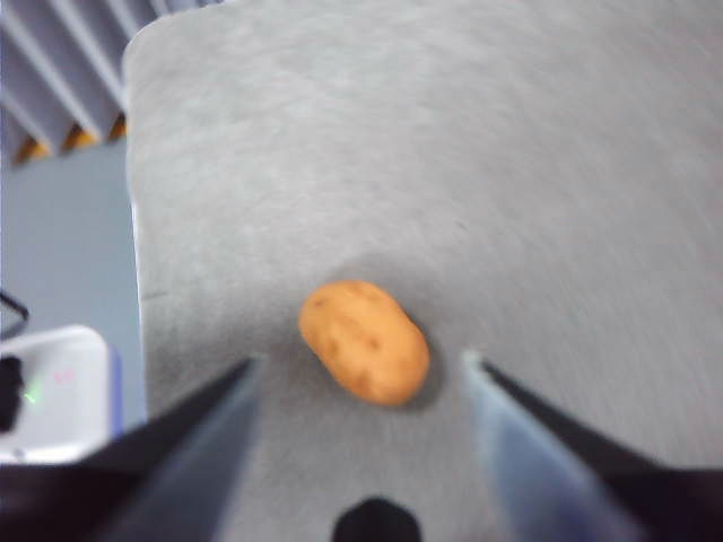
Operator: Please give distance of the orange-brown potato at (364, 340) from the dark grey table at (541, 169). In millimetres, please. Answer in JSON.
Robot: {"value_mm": 215}
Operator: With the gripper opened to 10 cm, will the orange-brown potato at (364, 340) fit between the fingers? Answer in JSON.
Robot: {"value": true}
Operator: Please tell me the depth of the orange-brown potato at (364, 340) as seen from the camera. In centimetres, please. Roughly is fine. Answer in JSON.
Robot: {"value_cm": 30}
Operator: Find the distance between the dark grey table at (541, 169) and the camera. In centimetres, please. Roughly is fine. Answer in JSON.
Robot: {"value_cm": 41}
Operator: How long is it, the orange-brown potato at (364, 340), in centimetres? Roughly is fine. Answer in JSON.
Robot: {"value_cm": 9}
